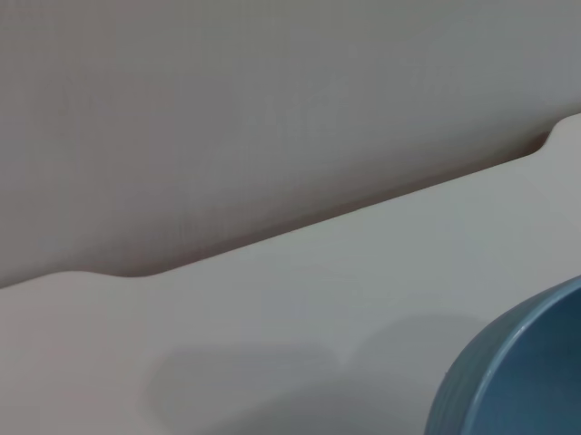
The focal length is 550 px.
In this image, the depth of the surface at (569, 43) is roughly 394 mm.
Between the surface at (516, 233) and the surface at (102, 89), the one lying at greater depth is the surface at (516, 233).
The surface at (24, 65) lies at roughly 249 mm from the camera.
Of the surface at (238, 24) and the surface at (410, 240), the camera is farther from the surface at (410, 240).
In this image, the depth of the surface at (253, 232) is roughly 422 mm.
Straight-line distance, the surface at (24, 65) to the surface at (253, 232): 211 mm.
